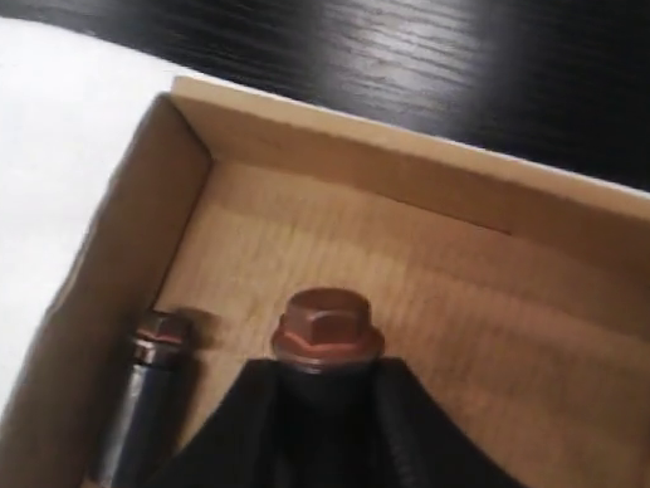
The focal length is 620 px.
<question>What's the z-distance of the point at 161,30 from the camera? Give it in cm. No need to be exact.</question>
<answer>22 centimetres</answer>
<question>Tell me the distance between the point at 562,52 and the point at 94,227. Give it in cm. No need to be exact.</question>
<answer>15 centimetres</answer>
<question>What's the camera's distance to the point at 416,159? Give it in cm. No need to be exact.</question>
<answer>16 centimetres</answer>
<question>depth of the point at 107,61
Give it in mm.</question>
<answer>221 millimetres</answer>
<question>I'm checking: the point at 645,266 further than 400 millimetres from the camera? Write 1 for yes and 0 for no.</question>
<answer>0</answer>
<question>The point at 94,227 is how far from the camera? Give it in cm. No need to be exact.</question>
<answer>17 centimetres</answer>
